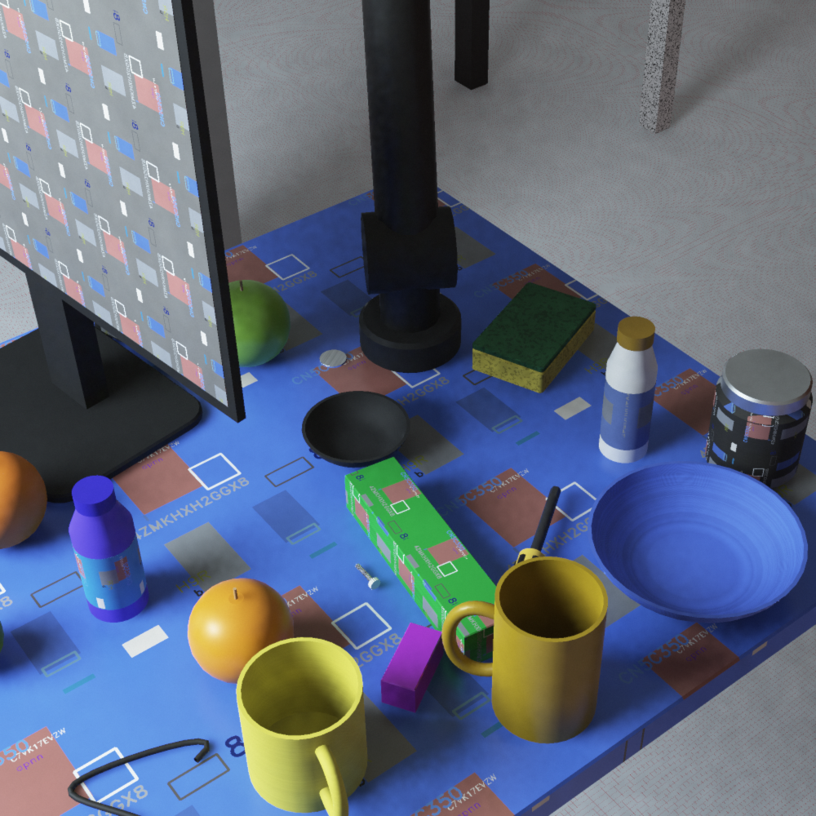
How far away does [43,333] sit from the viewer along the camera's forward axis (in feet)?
3.995

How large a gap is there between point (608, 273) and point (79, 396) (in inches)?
71.99

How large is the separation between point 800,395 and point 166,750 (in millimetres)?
562

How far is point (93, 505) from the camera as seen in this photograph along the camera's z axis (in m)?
0.984

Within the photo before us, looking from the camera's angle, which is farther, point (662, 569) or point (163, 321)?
point (662, 569)

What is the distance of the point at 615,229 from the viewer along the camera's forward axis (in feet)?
9.887

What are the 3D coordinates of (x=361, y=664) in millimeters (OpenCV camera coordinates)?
(-34, 192, 1019)

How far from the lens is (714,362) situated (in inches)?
104.52

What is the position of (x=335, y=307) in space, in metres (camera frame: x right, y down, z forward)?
(-0.072, -0.100, 1.359)

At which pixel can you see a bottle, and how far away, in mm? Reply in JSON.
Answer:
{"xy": [629, 392], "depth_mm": 1127}

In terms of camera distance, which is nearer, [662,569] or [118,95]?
[118,95]

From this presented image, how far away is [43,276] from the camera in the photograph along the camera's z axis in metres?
1.129

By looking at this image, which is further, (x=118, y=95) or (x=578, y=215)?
(x=578, y=215)

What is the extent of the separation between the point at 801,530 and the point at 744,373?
5.46 inches

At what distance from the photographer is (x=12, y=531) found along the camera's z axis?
108.1 centimetres

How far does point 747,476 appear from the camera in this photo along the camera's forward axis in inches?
43.64

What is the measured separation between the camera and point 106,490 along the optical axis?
0.993 m

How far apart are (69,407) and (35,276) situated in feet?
0.470
